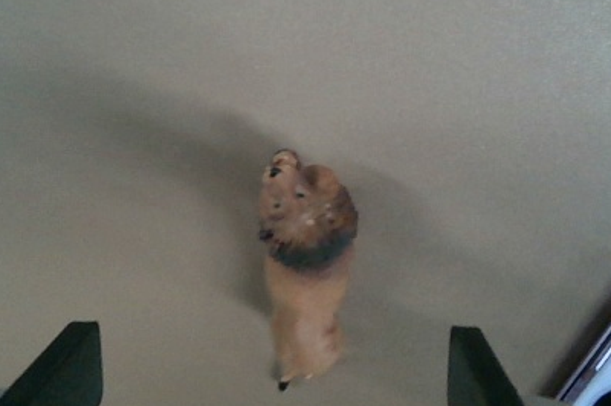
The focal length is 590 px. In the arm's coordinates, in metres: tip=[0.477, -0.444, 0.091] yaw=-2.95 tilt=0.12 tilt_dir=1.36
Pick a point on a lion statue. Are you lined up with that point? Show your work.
Lion statue: at (307, 283)
Going straight down, the gripper lands at: (287, 301)
Error right in the picture ~ 0.007 m
Error up in the picture ~ 0.008 m
Picture right, in the arm's axes = (cos(yaw), sin(yaw)) = (cos(-2.95), sin(-2.95)) = (-0.982, -0.190)
Picture up, in the arm's axes = (-sin(yaw), cos(yaw)) = (0.190, -0.982)
Move = error right * picture right + error up * picture up = 0.007 * (-0.982, -0.190) + 0.008 * (0.190, -0.982) = (-0.005, -0.009) m
Goal = tip + move = (0.477, -0.444) + (-0.005, -0.009) = (0.472, -0.453) m
Length of the move = sqrt((-0.005)**2 + (-0.009)**2) = 0.010 m
Lined up (within 0.02 m)? 0.010 < 0.02, so yes
